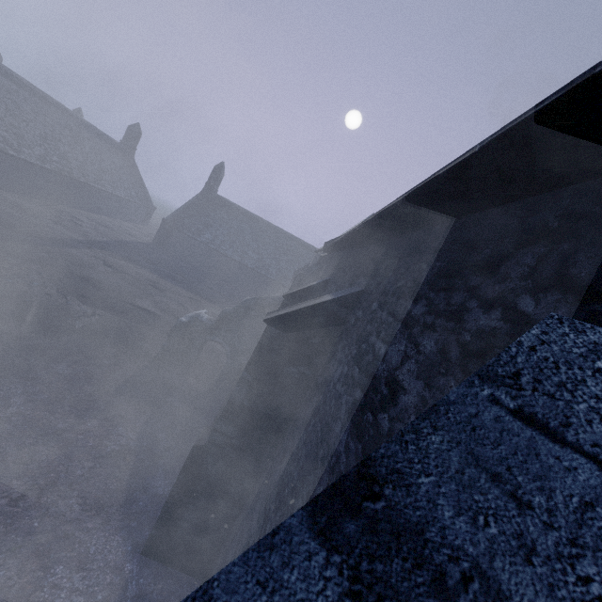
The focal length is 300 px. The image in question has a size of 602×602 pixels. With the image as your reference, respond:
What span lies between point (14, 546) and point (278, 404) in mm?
4522

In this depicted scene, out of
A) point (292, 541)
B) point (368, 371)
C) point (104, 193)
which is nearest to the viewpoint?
point (292, 541)

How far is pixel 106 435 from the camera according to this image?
24.0ft

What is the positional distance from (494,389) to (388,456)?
0.31m

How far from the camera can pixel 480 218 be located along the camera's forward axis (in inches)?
94.8

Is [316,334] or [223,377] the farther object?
[223,377]

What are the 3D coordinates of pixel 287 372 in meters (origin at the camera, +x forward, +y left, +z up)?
(4.92, 0.22, -1.16)

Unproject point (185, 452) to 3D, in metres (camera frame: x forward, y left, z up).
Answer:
(8.04, 3.08, -4.06)

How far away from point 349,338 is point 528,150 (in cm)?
302

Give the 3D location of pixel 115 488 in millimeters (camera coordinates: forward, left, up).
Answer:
(6207, 3831, -3870)

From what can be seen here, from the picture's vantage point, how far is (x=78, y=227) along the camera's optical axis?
82.5 ft

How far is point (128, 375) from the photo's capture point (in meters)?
9.90

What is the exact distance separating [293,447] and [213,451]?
5.87 feet

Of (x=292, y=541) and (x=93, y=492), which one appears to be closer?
(x=292, y=541)

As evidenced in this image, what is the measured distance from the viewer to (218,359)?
1452 centimetres

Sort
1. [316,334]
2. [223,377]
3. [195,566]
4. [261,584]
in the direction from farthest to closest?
[223,377] → [195,566] → [316,334] → [261,584]

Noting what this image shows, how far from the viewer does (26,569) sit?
175 inches

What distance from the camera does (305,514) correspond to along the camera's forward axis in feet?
1.78

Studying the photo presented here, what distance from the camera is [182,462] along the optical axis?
7703 mm

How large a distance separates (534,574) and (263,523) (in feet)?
13.6

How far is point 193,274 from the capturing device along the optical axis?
30562 mm

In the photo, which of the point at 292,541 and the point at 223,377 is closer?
the point at 292,541

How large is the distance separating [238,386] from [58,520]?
3.97 metres
